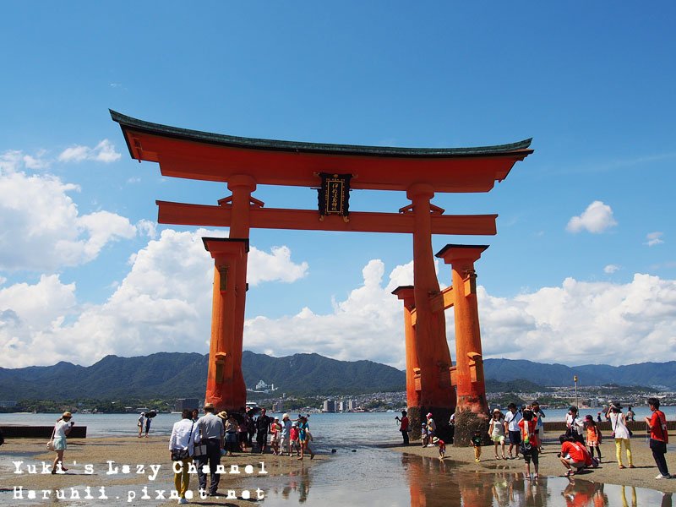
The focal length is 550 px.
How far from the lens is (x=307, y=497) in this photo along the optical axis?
9086mm

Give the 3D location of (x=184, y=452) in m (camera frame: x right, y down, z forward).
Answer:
(-2.33, 3.02, 8.31)

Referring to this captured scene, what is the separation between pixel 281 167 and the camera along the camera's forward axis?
72.5ft

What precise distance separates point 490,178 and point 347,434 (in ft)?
73.7

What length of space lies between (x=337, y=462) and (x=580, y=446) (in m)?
6.59

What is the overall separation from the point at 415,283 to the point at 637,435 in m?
10.9

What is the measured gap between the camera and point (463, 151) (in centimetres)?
2198

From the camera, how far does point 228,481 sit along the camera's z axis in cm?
1091

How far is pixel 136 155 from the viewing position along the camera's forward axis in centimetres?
2111

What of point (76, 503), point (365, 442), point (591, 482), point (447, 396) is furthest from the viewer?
point (365, 442)

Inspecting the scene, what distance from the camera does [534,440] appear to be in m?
11.0

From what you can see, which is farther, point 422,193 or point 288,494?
point 422,193

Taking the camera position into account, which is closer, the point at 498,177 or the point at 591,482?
the point at 591,482

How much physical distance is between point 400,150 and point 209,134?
7393 mm

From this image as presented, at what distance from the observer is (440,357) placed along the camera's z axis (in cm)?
2105

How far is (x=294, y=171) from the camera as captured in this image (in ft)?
73.4

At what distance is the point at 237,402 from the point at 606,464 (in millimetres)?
11691

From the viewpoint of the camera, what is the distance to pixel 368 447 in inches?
857

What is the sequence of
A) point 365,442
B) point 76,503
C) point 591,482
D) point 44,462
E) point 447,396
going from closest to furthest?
point 76,503, point 591,482, point 44,462, point 447,396, point 365,442

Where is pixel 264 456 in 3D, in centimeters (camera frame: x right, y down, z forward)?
(-220, 604, 1627)

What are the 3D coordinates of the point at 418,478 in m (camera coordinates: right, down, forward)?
(1.68, 4.67, 11.35)

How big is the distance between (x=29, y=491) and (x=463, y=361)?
13.2 metres

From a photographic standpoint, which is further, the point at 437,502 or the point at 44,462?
the point at 44,462
